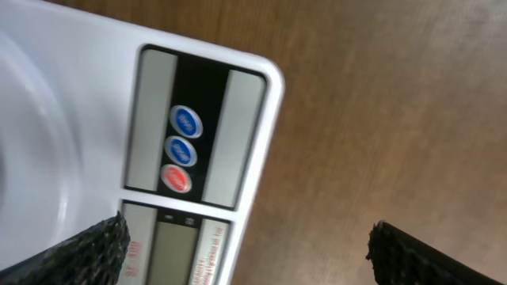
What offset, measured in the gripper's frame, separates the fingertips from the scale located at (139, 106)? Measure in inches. left 2.0 inches, up 1.5 inches, forward 1.5 inches
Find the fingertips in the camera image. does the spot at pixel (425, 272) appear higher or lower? lower
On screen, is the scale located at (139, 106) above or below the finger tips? above
